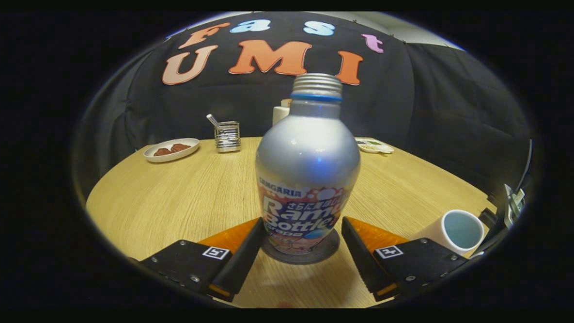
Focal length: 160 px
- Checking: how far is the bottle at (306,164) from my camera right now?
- Close to 7.4 centimetres.
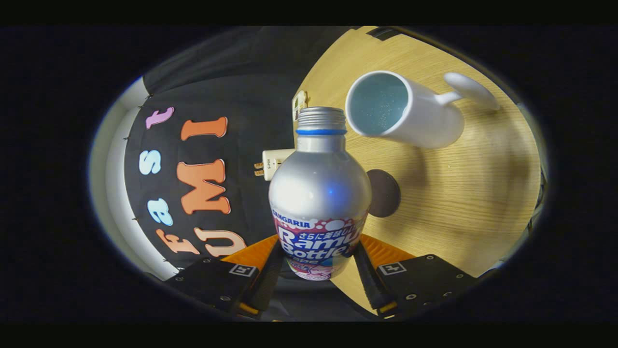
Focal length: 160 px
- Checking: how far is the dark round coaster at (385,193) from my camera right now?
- Close to 18.6 centimetres.
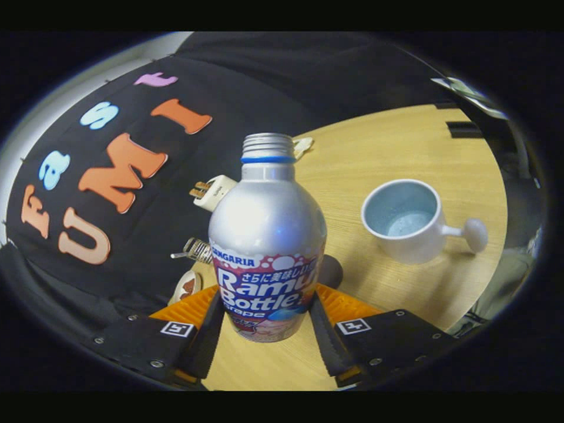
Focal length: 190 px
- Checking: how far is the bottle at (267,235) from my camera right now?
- Close to 8.2 centimetres.
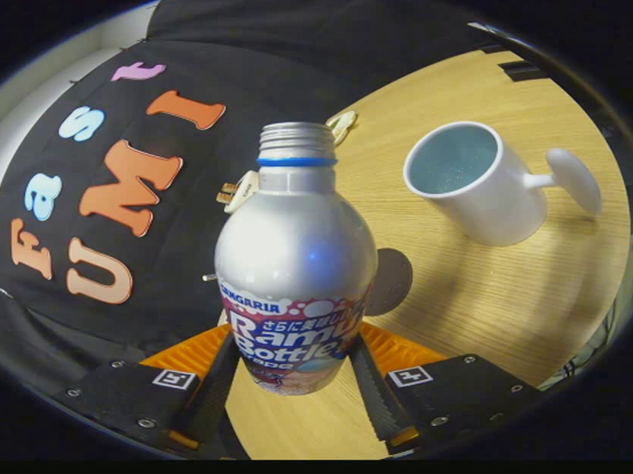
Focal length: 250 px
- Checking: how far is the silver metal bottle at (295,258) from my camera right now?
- Close to 8.0 centimetres.
